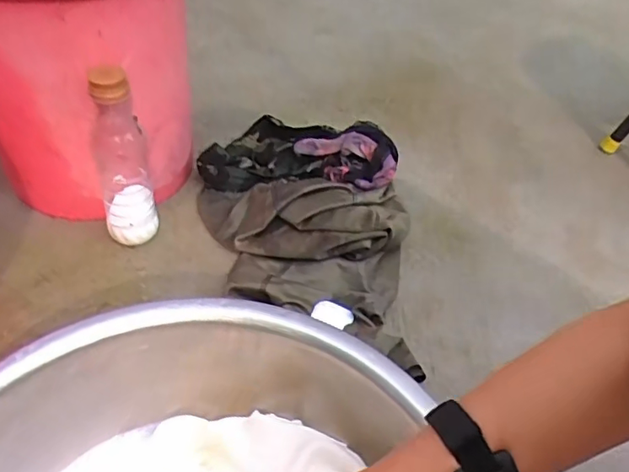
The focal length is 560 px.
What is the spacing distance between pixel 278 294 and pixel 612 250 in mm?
524

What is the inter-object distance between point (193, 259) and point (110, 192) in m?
0.14

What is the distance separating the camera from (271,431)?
0.49 metres

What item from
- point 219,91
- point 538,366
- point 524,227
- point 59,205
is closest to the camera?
point 538,366

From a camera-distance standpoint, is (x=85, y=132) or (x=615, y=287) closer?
(x=85, y=132)

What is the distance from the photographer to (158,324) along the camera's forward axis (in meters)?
0.51

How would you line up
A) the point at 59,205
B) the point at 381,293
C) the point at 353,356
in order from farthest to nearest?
the point at 59,205
the point at 381,293
the point at 353,356

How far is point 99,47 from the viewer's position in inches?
23.79

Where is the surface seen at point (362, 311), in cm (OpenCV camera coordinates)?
(5.9, 9.2, 67.8)

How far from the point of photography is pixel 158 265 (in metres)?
0.74

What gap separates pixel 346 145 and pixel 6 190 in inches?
20.07

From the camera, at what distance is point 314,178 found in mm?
825

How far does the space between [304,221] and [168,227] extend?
0.644ft

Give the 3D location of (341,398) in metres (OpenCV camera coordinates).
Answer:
(0.027, 0.167, 0.576)

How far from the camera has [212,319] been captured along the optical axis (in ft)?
1.71

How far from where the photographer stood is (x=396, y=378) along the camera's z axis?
0.48 m

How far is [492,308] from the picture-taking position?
2.390 feet

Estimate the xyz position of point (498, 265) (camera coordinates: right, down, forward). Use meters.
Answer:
(0.264, 0.043, 0.801)

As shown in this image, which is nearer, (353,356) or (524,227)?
(353,356)

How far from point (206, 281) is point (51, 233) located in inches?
9.34

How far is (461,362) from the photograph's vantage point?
0.66m

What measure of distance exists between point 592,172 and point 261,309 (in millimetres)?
755

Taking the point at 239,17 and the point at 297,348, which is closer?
the point at 297,348
